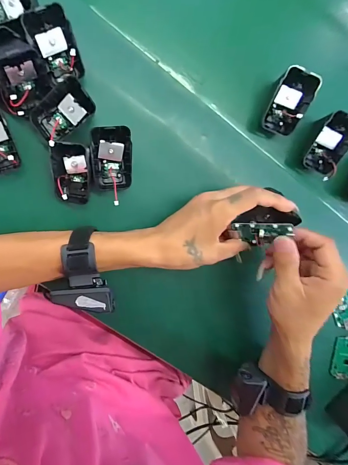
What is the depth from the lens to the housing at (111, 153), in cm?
32.5
